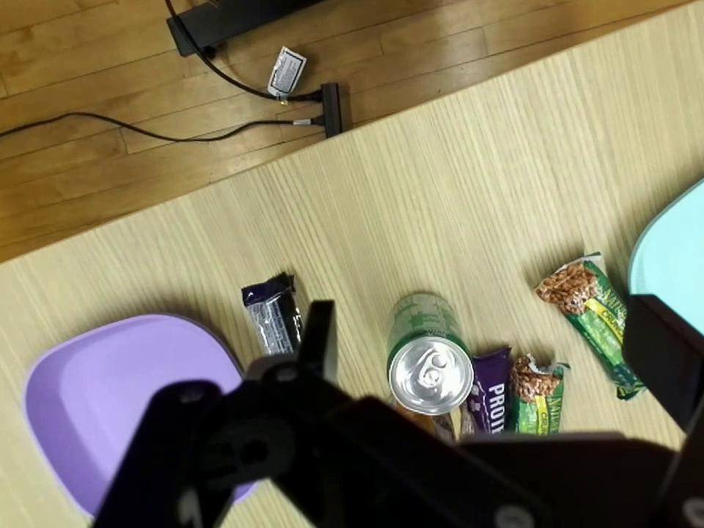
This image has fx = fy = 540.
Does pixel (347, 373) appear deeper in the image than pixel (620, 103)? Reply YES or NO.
YES
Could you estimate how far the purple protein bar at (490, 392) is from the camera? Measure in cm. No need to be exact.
42
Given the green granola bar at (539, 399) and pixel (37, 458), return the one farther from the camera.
pixel (37, 458)
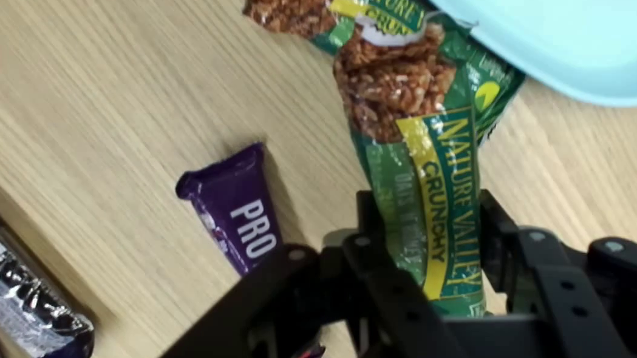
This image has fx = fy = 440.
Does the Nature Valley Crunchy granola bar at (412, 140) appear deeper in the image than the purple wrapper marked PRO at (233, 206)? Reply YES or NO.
NO
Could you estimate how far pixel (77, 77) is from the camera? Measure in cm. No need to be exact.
24
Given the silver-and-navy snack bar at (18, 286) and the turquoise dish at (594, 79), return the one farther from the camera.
silver-and-navy snack bar
